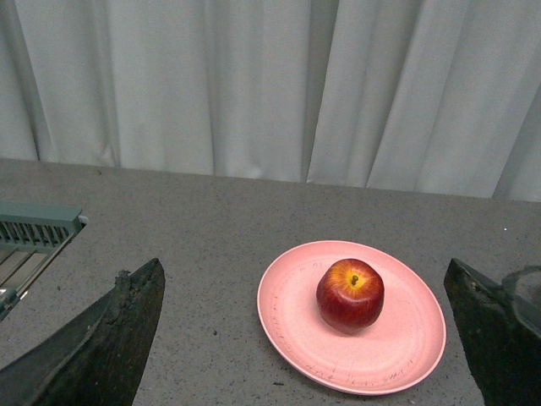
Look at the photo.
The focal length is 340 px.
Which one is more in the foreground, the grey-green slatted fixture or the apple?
the apple
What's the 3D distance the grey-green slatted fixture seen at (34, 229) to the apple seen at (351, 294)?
22.3 inches
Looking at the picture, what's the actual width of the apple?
2.9 inches
